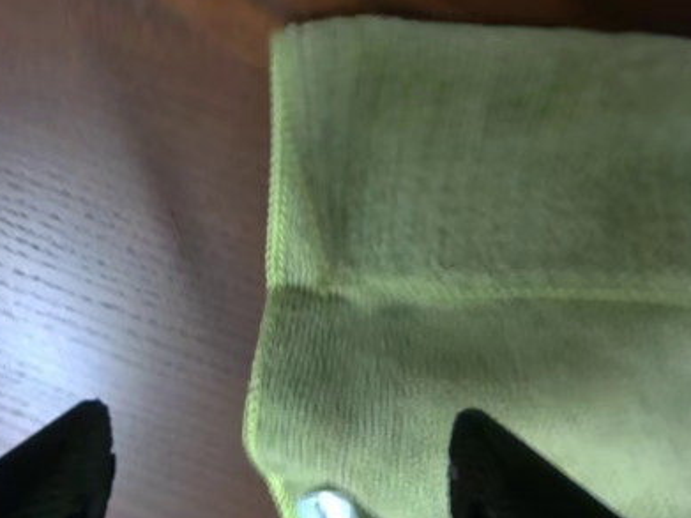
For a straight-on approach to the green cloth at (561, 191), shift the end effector 0.076 m to the right and 0.019 m up.
